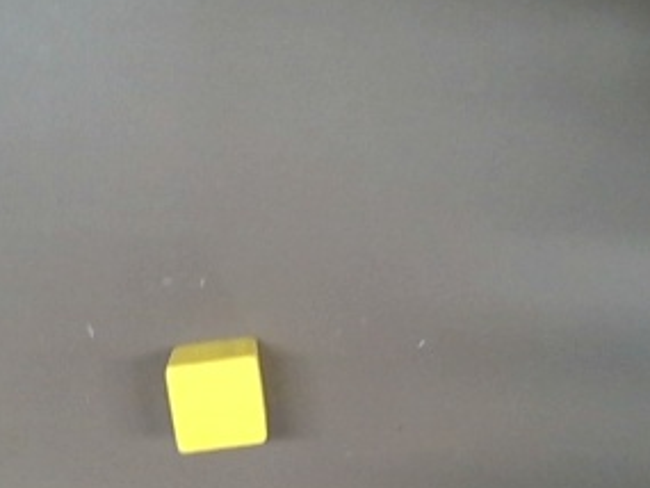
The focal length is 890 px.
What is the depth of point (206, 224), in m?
0.504
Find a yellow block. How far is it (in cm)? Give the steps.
Location: (213, 379)
Edges: (168, 401), (261, 390)
Apparent size = sqrt((261 - 168)^2 + (401 - 390)^2) = 94 px
True size ≈ 5.0 cm
Depth = focal length * true size / apparent size = 890 * 5.0 / 94 = 47.3 cm
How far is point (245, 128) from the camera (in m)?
0.489
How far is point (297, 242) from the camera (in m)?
0.502
